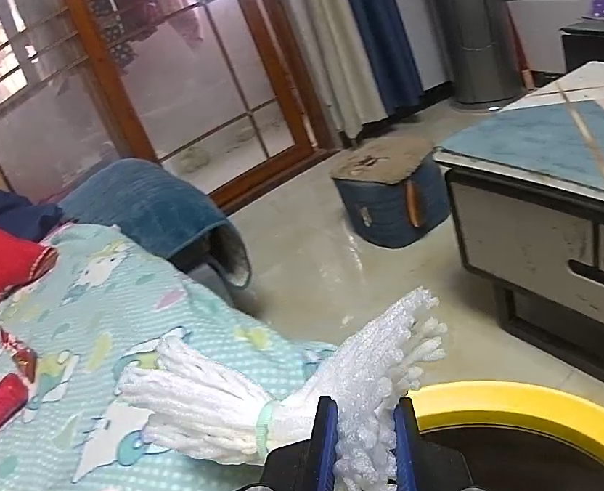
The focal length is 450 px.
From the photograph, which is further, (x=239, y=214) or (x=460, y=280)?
(x=239, y=214)

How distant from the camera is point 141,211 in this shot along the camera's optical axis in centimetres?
100.2

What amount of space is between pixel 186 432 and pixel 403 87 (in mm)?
2154

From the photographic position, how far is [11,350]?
38.2 cm

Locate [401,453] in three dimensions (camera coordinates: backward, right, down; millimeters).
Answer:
(-91, 22, 47)

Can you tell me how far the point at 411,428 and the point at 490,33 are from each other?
7.433 feet

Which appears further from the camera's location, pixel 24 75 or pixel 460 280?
pixel 24 75

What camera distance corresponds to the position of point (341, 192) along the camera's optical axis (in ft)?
4.534

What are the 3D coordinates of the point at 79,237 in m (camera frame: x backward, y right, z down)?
(-0.626, -0.343, -0.021)

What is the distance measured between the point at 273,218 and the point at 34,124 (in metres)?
1.156

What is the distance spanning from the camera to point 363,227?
137.7 cm

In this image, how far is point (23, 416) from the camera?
1.009ft

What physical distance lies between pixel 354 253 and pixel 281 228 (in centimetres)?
42.8

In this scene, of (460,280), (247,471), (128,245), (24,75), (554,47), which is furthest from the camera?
(554,47)

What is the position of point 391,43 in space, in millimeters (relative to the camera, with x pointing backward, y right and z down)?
(-1948, 393, -972)

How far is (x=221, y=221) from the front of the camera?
1010 mm

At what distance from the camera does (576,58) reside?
4.699 ft

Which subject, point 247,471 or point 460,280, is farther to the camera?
point 460,280

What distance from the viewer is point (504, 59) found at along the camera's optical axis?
1.955 m

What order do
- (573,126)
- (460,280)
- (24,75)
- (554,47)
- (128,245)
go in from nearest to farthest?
(128,245) < (573,126) < (460,280) < (24,75) < (554,47)

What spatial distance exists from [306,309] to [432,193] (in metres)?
0.501

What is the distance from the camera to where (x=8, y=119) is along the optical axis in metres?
1.559

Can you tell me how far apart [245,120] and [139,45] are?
0.658 m
